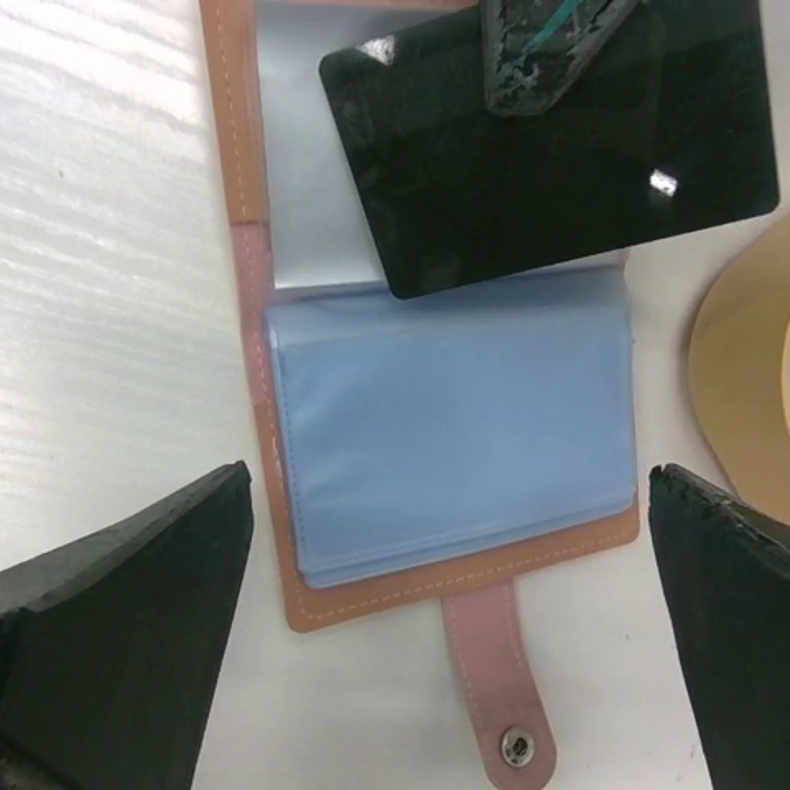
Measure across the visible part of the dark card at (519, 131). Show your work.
True size ~ 8.4 cm
Edge pixels: (352, 171), (766, 73)
Size in pixels = sqrt((766 - 352)**2 + (171 - 73)**2) = 425 px
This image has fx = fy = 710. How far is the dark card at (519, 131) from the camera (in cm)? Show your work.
Distance from the camera = focal length * true size / size in pixels = 710 * 8.4 / 425 = 14.0 cm
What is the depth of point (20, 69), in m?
0.147
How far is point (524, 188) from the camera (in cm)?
14.8
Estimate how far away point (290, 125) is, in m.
0.154
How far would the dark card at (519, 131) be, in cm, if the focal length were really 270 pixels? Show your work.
Distance from the camera = focal length * true size / size in pixels = 270 * 8.4 / 425 = 5.3 cm
